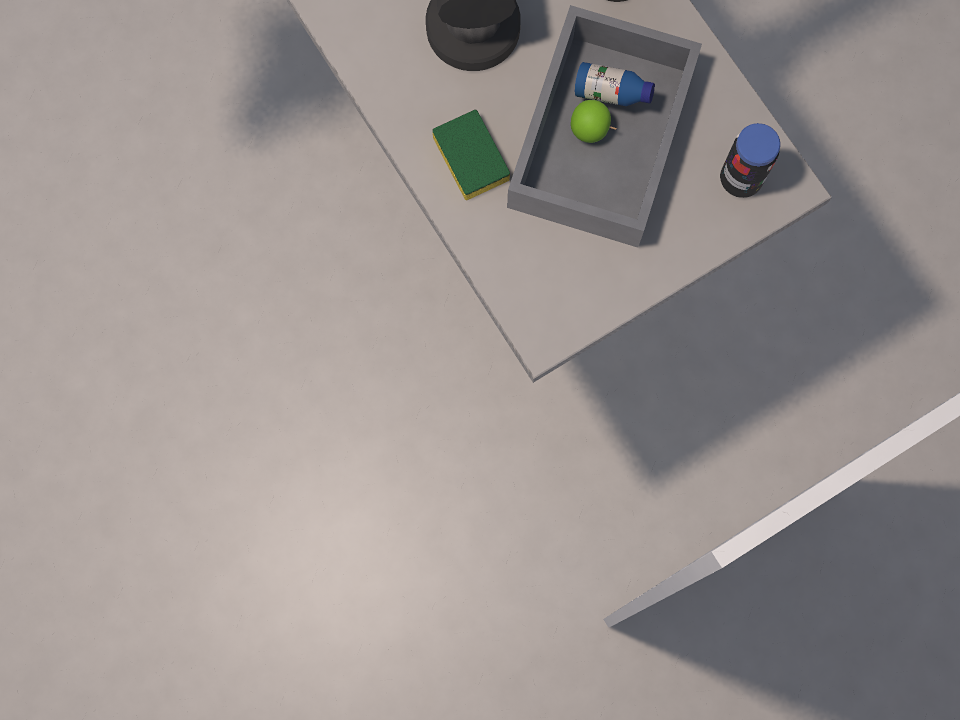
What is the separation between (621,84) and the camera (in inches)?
79.12

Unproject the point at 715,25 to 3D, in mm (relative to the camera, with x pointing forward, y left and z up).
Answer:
(3096, -520, 739)

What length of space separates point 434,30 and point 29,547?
4.670 feet

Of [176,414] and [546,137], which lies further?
[176,414]

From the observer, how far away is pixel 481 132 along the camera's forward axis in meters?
2.047

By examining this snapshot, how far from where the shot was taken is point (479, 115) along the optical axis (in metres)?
2.054

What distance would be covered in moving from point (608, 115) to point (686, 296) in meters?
0.980

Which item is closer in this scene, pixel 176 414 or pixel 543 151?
pixel 543 151

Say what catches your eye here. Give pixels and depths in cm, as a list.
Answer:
- sponge (471,154): 203.9 cm
- bottle (612,85): 201.3 cm

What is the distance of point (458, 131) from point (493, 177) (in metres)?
0.088

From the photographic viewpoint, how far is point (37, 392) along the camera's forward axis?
9.529 ft

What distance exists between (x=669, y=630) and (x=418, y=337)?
787 mm

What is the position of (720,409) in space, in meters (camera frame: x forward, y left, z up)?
(2.895, -0.497, -0.102)

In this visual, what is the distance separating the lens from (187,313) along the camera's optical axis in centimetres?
294.4

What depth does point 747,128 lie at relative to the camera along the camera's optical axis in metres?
1.933

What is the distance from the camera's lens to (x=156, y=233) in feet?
9.793

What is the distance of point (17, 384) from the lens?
2.909 m

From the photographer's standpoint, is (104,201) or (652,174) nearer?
(652,174)
